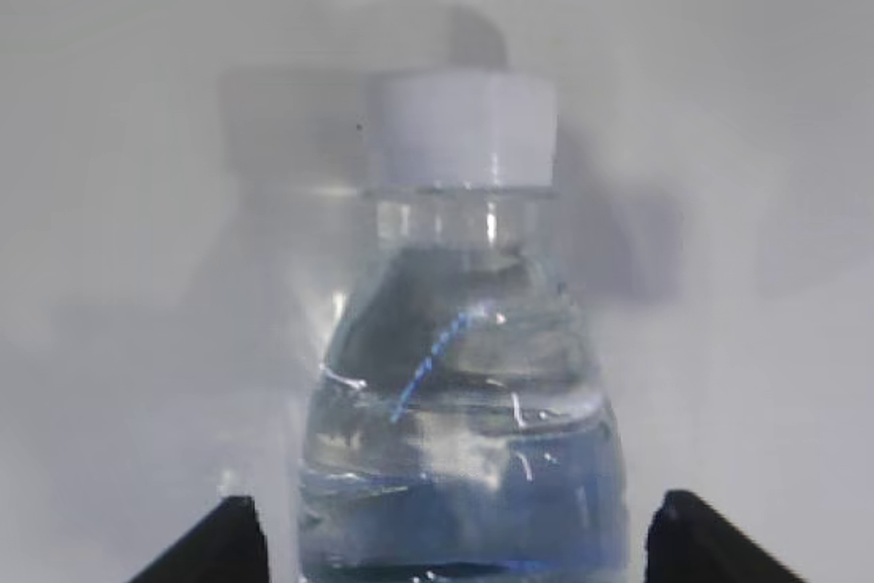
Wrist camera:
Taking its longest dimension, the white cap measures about 0.038 meters.
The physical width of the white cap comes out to 0.023 meters.
